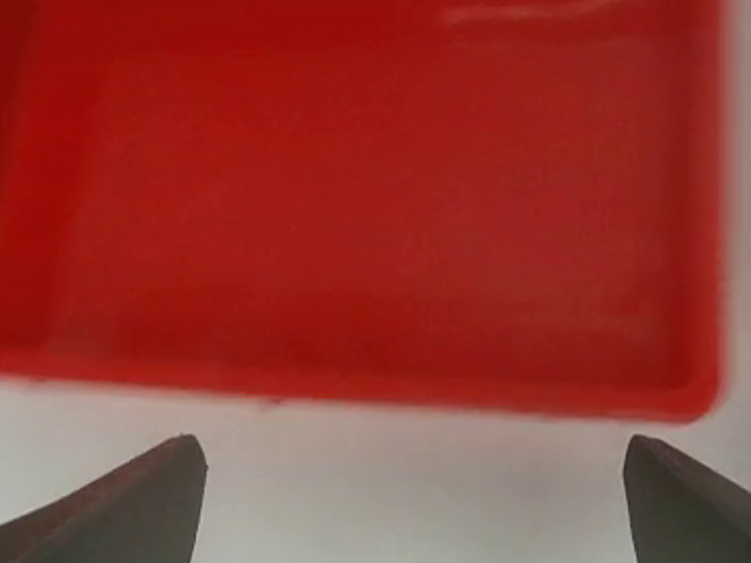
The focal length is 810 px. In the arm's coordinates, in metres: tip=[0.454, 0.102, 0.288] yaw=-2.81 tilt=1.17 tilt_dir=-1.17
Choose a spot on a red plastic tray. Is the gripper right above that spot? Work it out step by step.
Red plastic tray: at (345, 134)
Spot straight below the gripper: (506, 555)
Gap right in the image ≈ -0.089 m
Gap up in the image ≈ 0.248 m
Image right, in the arm's axes = (cos(yaw), sin(yaw)) = (cos(-2.81), sin(-2.81)) = (-0.946, -0.326)
Image up, in the arm's axes = (-sin(yaw), cos(yaw)) = (0.326, -0.946)
Move = gap right × image right + gap up × image up = -0.089 × (-0.946, -0.326) + 0.248 × (0.326, -0.946) = (0.165, -0.206) m
Goal = tip + move = (0.454, 0.102) + (0.165, -0.206) = (0.619, -0.104) m
Distance to move = √(0.165² + (-0.206)²) = 0.264 m
Lined up (within 0.02 m)? 0.264 ≥ 0.02, so no
